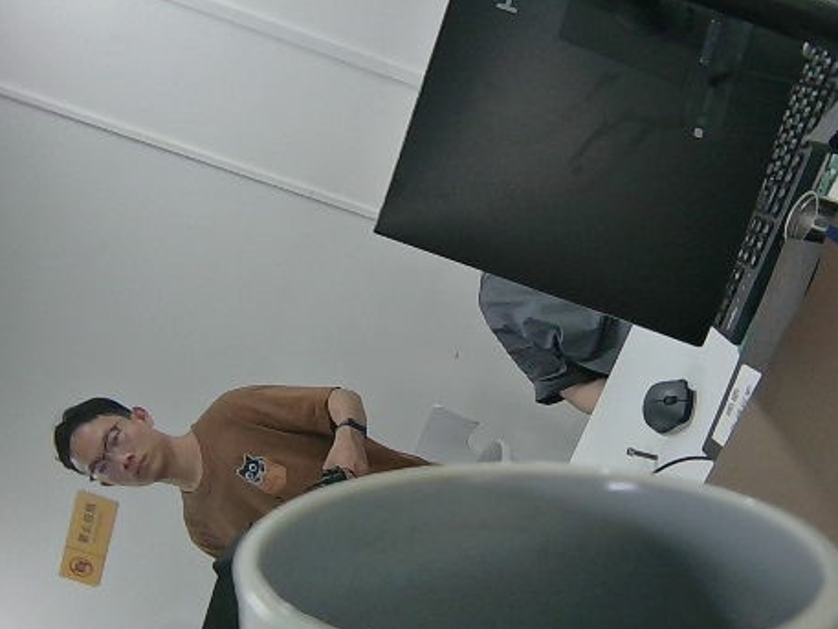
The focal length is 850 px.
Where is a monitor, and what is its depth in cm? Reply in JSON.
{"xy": [629, 96], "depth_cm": 73.9}
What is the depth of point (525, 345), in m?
1.712
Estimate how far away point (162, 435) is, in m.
2.142
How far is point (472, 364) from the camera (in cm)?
281.5
